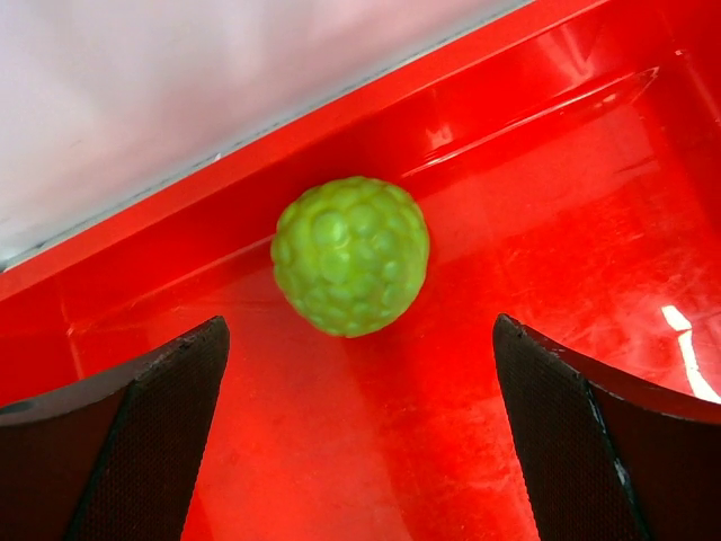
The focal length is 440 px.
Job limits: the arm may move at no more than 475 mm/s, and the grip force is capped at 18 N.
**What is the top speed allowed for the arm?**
475 mm/s

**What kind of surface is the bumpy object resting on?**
It is resting on a shiny red surface with a raised edge, like a tray or bin.

**What distance is the lime-green fruit seen at (350,255) from the camera at (cm)?**
Approximately 17.9 centimetres

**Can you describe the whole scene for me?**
A bumpy, round green object sits inside a glossy red container with a raised edge. Two dark gripper fingers reach in from the lower left and lower right. Beyond the container's edge, a pale whitish area fills the upper left corner.

**Now determine: the red tray seen at (339,125) or the surface at (206,402), which is farther from the camera?**
The red tray seen at (339,125)

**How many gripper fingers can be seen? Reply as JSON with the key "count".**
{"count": 2}

**is the camera less than 13 centimetres away from the surface at (222,36)
Yes or no?**
No

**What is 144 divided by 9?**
16

**I need the actual distance from the lime-green fruit seen at (350,255) to the red tray seen at (339,125), not the on-screen one. Report lengths in cm.**
Approximately 5.5 centimetres

